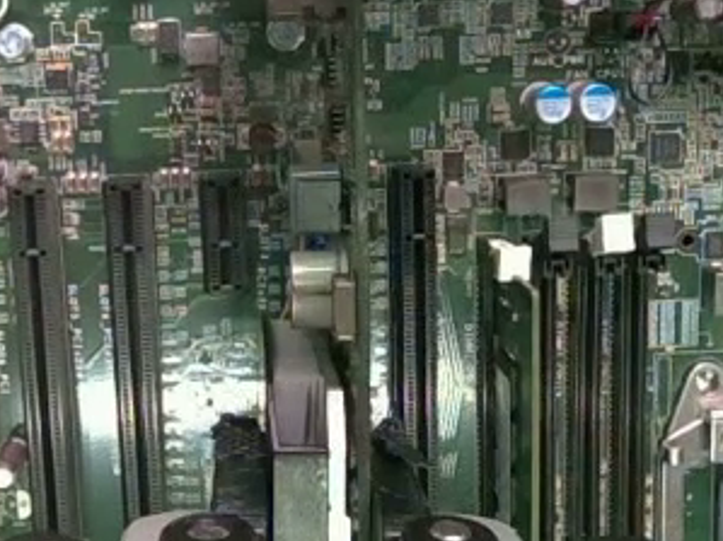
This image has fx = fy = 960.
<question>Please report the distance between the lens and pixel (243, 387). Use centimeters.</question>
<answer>21.6 cm</answer>
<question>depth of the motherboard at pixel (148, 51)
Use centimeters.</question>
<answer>19.8 cm</answer>
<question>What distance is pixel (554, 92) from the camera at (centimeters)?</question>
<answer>20.3 cm</answer>
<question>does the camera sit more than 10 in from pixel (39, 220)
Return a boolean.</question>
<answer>false</answer>
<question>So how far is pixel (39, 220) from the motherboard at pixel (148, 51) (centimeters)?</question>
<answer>4.4 cm</answer>
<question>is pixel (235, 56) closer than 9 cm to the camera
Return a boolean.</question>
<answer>false</answer>
